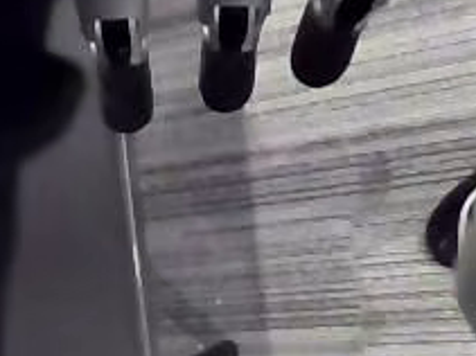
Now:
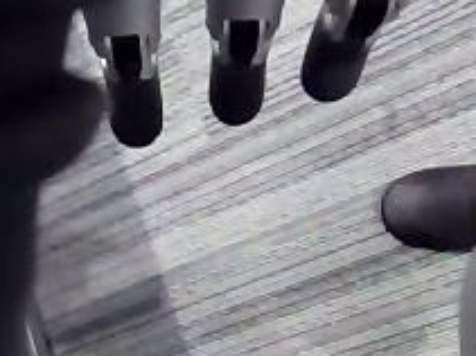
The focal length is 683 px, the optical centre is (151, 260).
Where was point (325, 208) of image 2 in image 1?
out of view
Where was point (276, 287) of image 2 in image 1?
hidden
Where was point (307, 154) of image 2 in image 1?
out of view
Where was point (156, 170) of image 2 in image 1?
out of view
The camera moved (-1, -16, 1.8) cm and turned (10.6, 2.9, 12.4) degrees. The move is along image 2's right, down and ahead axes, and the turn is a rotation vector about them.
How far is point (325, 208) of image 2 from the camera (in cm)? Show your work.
Same point in image 1: out of view, so can't triangulate
Estimated depth: about 61.9 cm
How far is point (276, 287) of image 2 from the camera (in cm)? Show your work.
Same point in image 1: hidden, so can't triangulate
Estimated depth: about 63.7 cm
